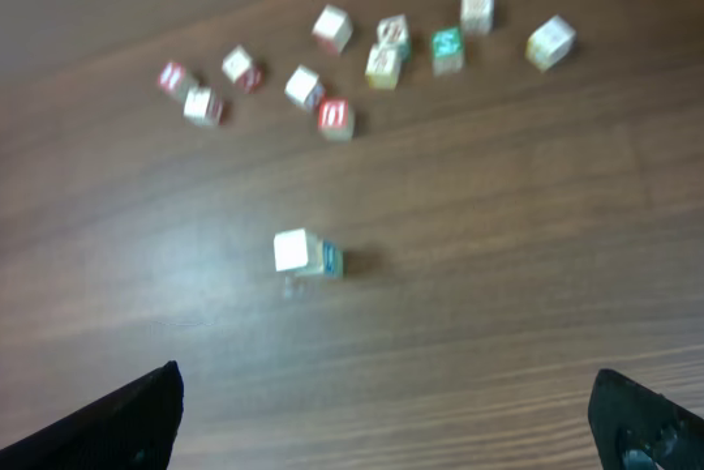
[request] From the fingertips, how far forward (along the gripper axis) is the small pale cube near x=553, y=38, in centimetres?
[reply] 39.7 centimetres
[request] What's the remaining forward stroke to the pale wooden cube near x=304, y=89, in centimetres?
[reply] 42.5 centimetres
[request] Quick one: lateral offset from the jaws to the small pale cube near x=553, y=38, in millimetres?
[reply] 166 millimetres right
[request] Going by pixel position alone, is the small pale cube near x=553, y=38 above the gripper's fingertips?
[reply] yes
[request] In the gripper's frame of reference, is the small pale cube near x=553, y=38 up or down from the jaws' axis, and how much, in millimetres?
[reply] 75 millimetres up
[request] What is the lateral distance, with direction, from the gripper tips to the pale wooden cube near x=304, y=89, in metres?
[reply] 0.094 metres left
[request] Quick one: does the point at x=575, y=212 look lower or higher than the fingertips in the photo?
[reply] higher
